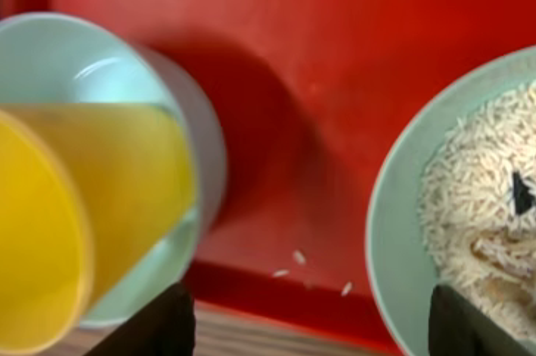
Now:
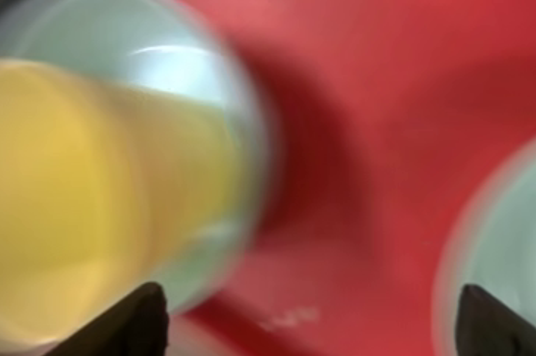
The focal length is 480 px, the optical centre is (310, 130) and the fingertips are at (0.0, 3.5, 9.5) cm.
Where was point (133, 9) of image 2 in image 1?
[57, 34]
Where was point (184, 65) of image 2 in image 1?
[123, 73]
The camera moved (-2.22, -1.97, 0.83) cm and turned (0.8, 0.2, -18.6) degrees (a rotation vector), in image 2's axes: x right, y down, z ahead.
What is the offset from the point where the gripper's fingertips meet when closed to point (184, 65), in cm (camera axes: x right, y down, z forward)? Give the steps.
Same point in image 1: (123, 73)
Lens distortion: small
Corrected for the turn = (123, 73) rotated by (-0.8, -0.2, 18.6) degrees = (148, 23)
Disparity in y = 23 - 65 = -42 px
Pixels from centre = 23 - 130 = -107 px
Depth = (focal length * move down - pixels from centre * move ahead) / disparity = (480 * (-1.97) - (-107) * 0.83) / (-42) = (-945.6 - (-88.81)) / (-42) = -856.79 / (-42) = 20.4 cm
Right of the camera = (x - centre x) * depth / focal length = (184 - 310) * 20.4 / 480 = -5.4 cm
Down from the camera = (y - centre y) * depth / focal length = (65 - 130) * 20.4 / 480 = -2.8 cm
From the fingertips = (right, down, depth) - fingertips = (-5.4, -2.8, 20.4) - (0.0, 3.5, 9.5) = (-5.4, -6.3, 10.9) cm
If I closed now, would that point be between the fingertips? no
